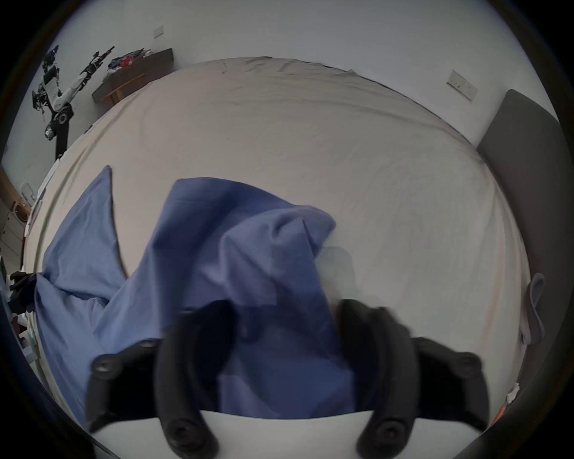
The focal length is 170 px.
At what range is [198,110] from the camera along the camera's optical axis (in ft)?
0.780

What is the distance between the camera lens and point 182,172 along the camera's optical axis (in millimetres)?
156

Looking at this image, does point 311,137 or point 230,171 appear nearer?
point 230,171

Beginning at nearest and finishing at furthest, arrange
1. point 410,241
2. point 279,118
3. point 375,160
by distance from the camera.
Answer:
point 410,241, point 375,160, point 279,118

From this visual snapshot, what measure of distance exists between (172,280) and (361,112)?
396mm

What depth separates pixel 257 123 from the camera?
207 mm

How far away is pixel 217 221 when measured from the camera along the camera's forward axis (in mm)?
135

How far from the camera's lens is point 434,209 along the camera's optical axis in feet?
0.505

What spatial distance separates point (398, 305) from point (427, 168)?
0.226m

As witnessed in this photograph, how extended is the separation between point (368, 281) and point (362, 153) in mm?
159

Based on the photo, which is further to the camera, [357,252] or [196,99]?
[196,99]

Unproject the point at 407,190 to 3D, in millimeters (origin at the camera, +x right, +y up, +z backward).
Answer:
(141, 46, -163)

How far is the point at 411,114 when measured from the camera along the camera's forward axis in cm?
34.4

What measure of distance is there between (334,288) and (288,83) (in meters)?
0.466

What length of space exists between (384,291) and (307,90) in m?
0.418

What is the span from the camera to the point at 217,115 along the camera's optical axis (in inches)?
8.71

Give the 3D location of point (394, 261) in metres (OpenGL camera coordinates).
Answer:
(0.089, -0.026, -0.121)

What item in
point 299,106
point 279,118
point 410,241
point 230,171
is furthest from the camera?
point 299,106

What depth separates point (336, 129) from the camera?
0.698 feet

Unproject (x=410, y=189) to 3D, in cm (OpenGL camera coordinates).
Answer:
(14.9, 4.9, -16.6)

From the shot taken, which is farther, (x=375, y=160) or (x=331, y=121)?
(x=331, y=121)

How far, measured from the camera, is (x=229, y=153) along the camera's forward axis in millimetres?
171

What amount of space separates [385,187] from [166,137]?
12.20 inches
